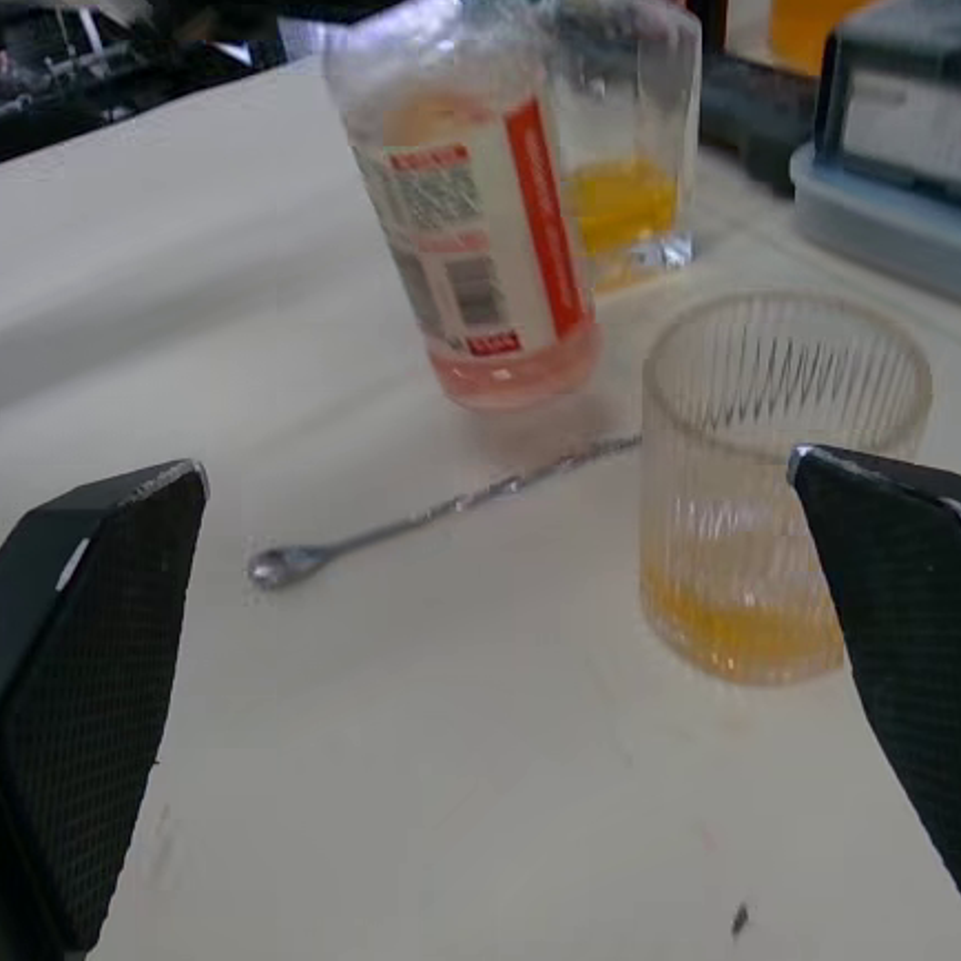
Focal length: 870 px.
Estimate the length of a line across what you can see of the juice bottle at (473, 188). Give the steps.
Physical size ≈ 6.0 cm
Edge pixels: (382, 222), (558, 157)
Size in the image = √((558 − 382)² + (222 − 157)²) = 188 px
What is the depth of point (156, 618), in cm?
8.3
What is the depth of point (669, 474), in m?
0.22
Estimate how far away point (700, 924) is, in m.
0.21
